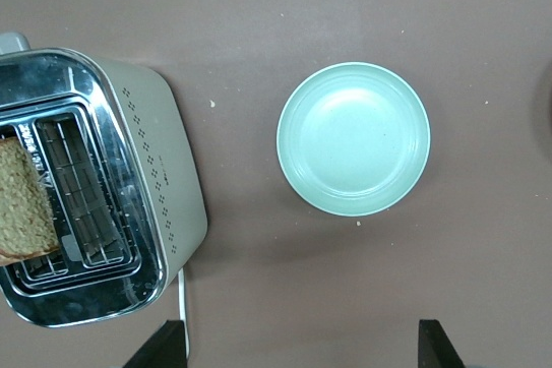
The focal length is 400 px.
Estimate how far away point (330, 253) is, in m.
0.56
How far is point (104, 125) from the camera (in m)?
0.34
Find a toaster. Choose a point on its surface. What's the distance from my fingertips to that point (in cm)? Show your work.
Where the fingertips would meet: at (303, 328), depth ≈ 16.4 cm
Toaster: at (168, 186), depth ≈ 40.8 cm
Ahead = object depth − fingertip depth = 40.8 − 16.4 = 24.4 cm
Right of the fingertips ≈ -15.6 cm
Down from the fingertips ≈ -5.5 cm
Straight-line distance = √(ahead² + right² + down²) = √(24.4² + (-15.6)² + (-5.5)²) = 29.5 cm
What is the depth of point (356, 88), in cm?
51.1
